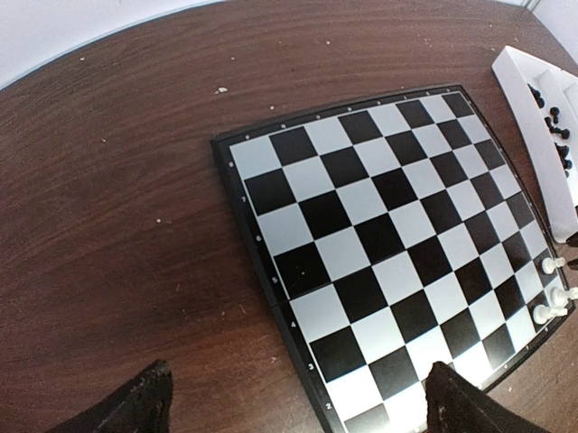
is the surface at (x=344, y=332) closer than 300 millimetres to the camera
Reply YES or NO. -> YES
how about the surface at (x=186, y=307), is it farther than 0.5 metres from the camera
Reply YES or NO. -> NO
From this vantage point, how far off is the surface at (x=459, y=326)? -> 20.5 centimetres
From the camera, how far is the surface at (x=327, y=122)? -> 25.0 centimetres
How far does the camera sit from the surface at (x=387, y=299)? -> 20.8 centimetres
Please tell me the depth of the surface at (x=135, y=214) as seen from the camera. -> 22.9 centimetres
